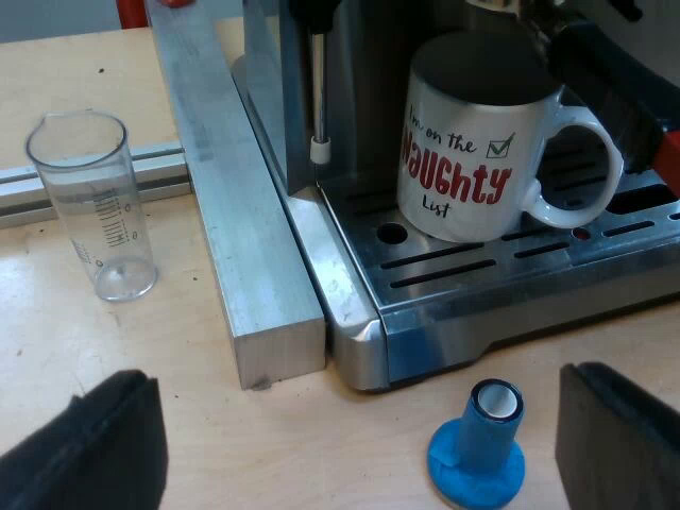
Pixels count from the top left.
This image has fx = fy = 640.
range the mug @ x=468, y=149 to pixel x=185, y=26	359 mm.
depth of pixel x=36, y=245	459 mm.
larger camera distance pixel x=326, y=332 or pixel x=81, y=80	Pixel x=81, y=80.
more remote of pixel x=134, y=428 and the mug @ x=468, y=149	The mug @ x=468, y=149.
pixel x=185, y=26 camera distance	582 mm.
